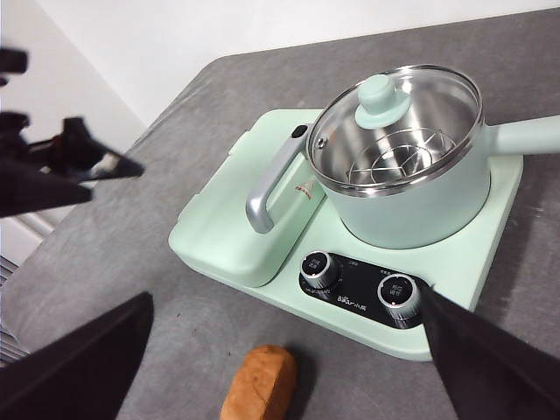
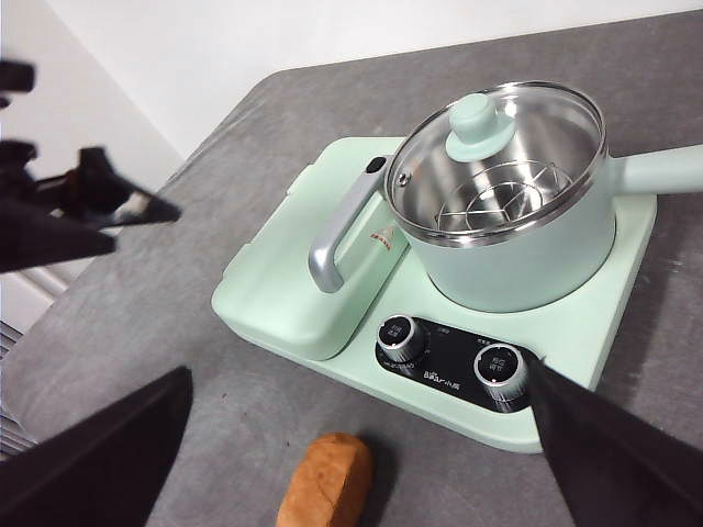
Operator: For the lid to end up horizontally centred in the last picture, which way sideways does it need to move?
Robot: Left.
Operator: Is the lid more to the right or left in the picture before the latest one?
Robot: Right.
